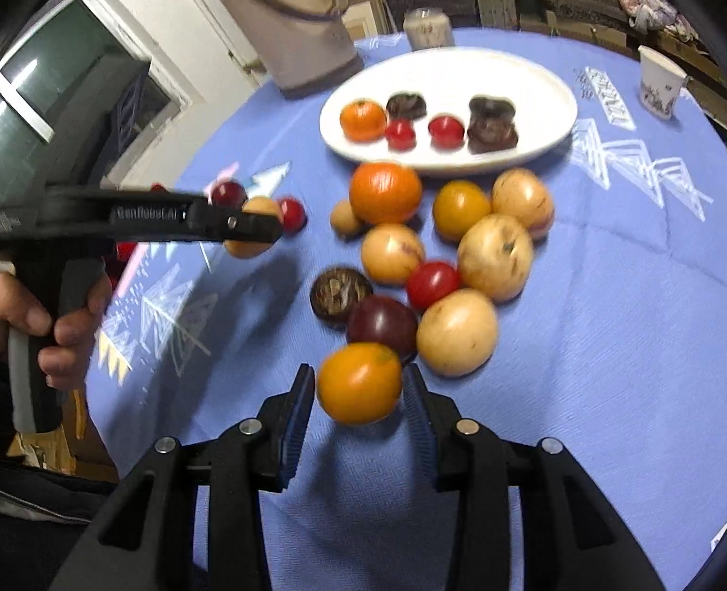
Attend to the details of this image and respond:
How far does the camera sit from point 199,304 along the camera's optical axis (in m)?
0.26

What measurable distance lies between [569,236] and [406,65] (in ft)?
0.98

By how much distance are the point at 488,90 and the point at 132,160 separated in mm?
1409

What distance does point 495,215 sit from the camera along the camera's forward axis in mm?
160

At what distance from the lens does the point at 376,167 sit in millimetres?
173

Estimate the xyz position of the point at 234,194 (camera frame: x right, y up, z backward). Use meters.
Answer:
(-0.142, 0.112, -0.283)

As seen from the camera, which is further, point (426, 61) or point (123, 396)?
point (426, 61)

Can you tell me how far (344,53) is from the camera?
344mm

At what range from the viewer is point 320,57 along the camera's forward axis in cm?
33.1

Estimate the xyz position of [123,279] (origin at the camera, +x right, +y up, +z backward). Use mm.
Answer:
(-384, 29, -344)

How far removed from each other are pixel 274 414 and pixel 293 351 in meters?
0.12

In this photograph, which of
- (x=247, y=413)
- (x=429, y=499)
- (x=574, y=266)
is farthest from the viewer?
(x=247, y=413)

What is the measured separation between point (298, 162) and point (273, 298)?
0.17 meters

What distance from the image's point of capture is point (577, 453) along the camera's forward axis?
10.8cm

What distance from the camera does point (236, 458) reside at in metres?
0.06

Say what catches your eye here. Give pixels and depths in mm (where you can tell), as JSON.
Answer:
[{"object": "small orange fruit", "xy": [359, 382], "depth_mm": 107}, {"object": "paper cup", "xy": [660, 83]}]

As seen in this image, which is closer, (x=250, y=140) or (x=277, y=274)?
(x=277, y=274)

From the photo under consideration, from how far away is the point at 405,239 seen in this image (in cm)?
17.2
